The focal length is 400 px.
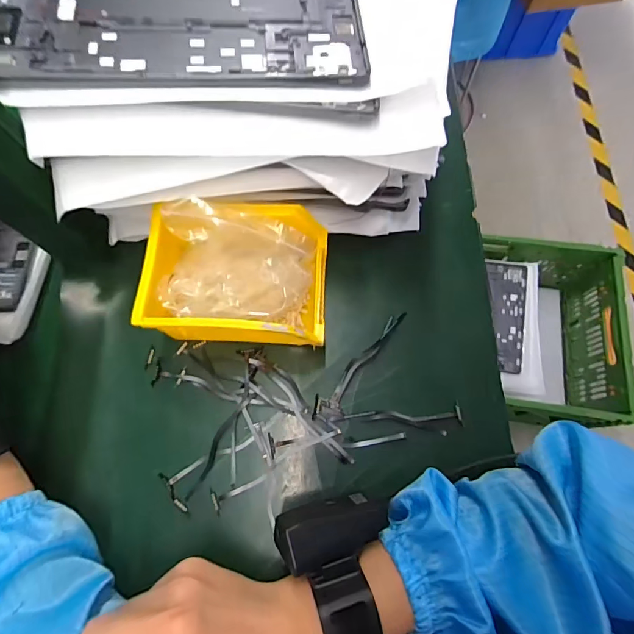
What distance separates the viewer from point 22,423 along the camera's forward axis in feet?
1.112

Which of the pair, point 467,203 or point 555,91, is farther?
point 555,91

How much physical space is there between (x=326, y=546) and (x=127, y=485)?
16.8 centimetres

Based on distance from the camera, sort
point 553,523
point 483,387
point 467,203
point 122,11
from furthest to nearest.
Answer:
point 467,203 > point 483,387 > point 122,11 > point 553,523

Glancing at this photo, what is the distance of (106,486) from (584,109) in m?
1.621

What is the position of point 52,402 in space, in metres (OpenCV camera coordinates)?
(-0.226, 0.072, 0.342)

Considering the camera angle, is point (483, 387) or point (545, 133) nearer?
point (483, 387)

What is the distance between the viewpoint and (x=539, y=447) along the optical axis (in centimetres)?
28.1

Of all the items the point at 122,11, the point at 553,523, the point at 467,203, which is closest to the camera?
the point at 553,523

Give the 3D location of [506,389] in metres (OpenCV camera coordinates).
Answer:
(0.396, 0.152, 0.838)

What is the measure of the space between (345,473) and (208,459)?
112 millimetres

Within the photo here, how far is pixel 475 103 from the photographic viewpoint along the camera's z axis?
1.333m

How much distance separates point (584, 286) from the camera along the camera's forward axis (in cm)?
100.9

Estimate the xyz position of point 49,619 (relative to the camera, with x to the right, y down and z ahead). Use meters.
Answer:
(-0.150, 0.170, 0.226)

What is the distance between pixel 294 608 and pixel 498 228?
131.4 cm

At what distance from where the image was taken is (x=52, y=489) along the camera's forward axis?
322mm

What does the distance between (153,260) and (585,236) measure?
1309 millimetres

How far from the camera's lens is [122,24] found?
0.279 metres

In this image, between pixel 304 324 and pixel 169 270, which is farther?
pixel 304 324

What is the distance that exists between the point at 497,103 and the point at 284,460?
1.426 metres

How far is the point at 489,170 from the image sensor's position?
1313 millimetres

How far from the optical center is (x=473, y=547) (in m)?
0.258

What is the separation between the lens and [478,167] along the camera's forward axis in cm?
133.5
